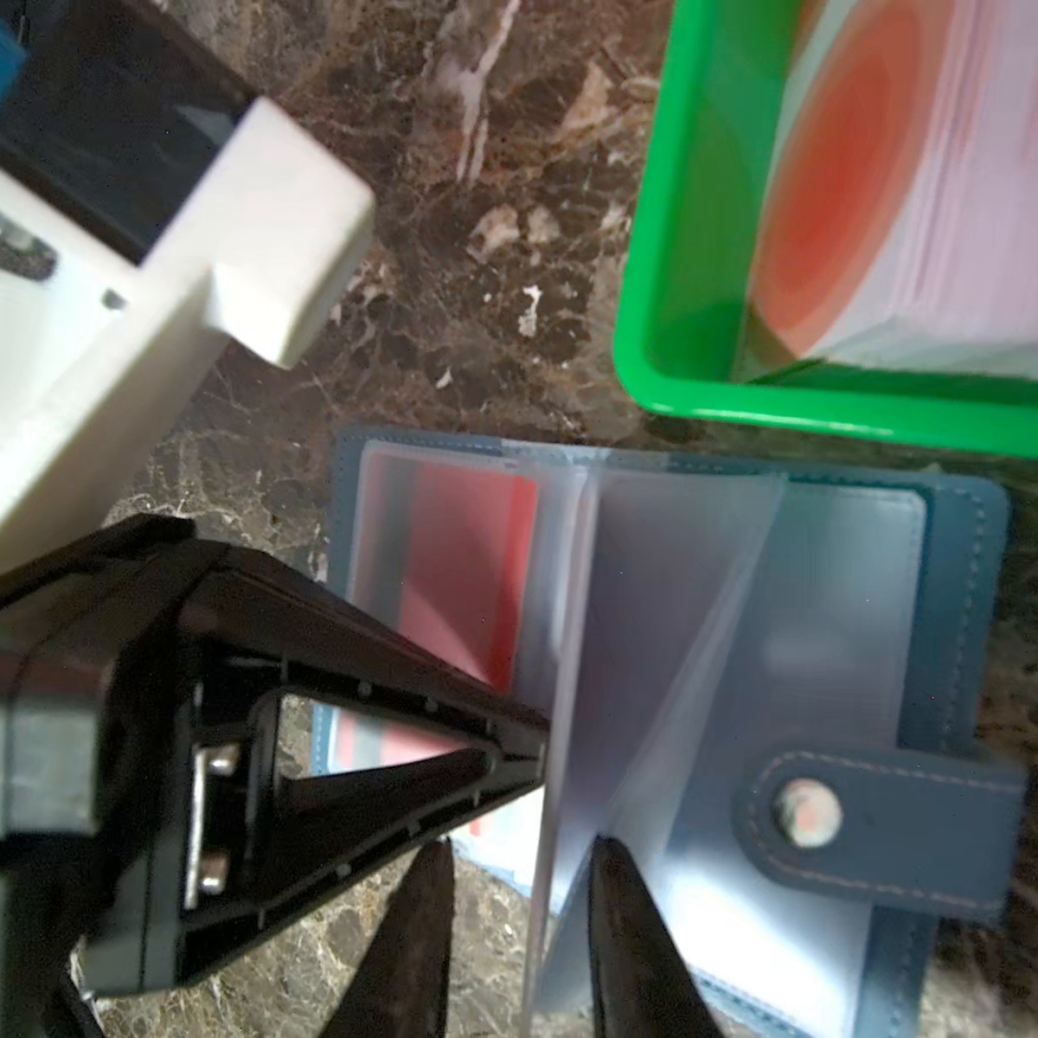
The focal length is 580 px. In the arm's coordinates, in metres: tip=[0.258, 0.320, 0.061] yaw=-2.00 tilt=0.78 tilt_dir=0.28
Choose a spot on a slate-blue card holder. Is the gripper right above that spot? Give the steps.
Slate-blue card holder: at (950, 556)
Spot straight below the gripper: (577, 824)
Offset right in the image ≈ 0.063 m
Offset up in the image ≈ 0.048 m
Image right, in the arm's axes = (cos(yaw), sin(yaw)) = (cos(-2.00), sin(-2.00)) = (-0.416, -0.909)
Image up, in the arm's axes = (-sin(yaw), cos(yaw)) = (0.909, -0.416)
Move = offset right * image right + offset up * image up = 0.063 * (-0.416, -0.909) + 0.048 * (0.909, -0.416) = (0.017, -0.077) m
Goal = tip + move = (0.258, 0.320) + (0.017, -0.077) = (0.275, 0.243) m
Distance to move = sqrt(0.017^2 + (-0.077)^2) = 0.079 m
Lined up (within 0.02 m)? 0.079 >= 0.02, so no
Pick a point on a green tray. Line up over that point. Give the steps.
Green tray: at (679, 387)
Spot straight below the gripper: (577, 824)
Offset right in the image ≈ 0.028 m
Offset up in the image ≈ 0.072 m
Image right, in the arm's axes = (cos(yaw), sin(yaw)) = (cos(-2.00), sin(-2.00)) = (-0.416, -0.909)
Image up, in the arm's axes = (-sin(yaw), cos(yaw)) = (0.909, -0.416)
Move = offset right * image right + offset up * image up = 0.028 * (-0.416, -0.909) + 0.072 * (0.909, -0.416) = (0.054, -0.055) m
Goal = tip + move = (0.258, 0.320) + (0.054, -0.055) = (0.312, 0.265) m
Distance to move = sqrt(0.054^2 + (-0.055)^2) = 0.077 m
Lined up before moving (within 0.02 m)? 0.077 >= 0.02, so no
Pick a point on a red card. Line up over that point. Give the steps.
Red card: at (465, 574)
Spot straight below the gripper: (577, 824)
Offset right in the image ≈ -0.041 m
Offset up in the image ≈ 0.047 m
Image right, in the arm's axes = (cos(yaw), sin(yaw)) = (cos(-2.00), sin(-2.00)) = (-0.416, -0.909)
Image up, in the arm's axes = (-sin(yaw), cos(yaw)) = (0.909, -0.416)
Move = offset right * image right + offset up * image up = -0.041 * (-0.416, -0.909) + 0.047 * (0.909, -0.416) = (0.060, 0.018) m
Goal = tip + move = (0.258, 0.320) + (0.060, 0.018) = (0.318, 0.338) m
Distance to move = sqrt(0.060^2 + 0.018^2) = 0.063 m
Lined up before moving (within 0.02 m)? 0.063 >= 0.02, so no
